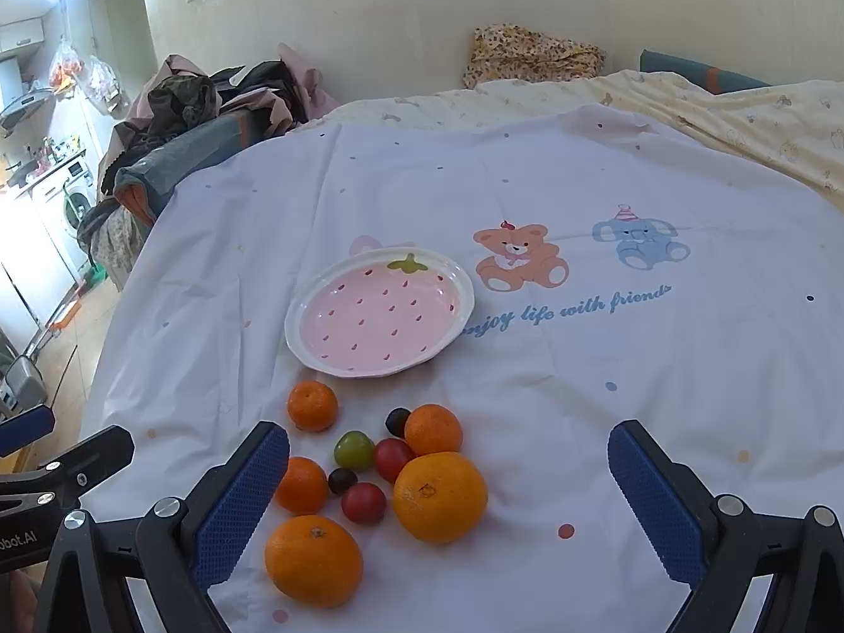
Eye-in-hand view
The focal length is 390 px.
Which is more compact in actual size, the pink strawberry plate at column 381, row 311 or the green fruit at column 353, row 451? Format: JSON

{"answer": "green fruit"}

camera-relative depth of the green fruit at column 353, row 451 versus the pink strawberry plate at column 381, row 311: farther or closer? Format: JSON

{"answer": "closer"}

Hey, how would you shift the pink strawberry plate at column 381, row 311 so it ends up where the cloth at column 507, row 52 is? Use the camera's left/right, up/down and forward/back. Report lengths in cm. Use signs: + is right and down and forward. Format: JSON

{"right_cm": 31.8, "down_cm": -107.8, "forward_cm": 90.8}

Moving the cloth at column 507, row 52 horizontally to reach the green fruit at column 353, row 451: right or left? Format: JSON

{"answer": "left"}

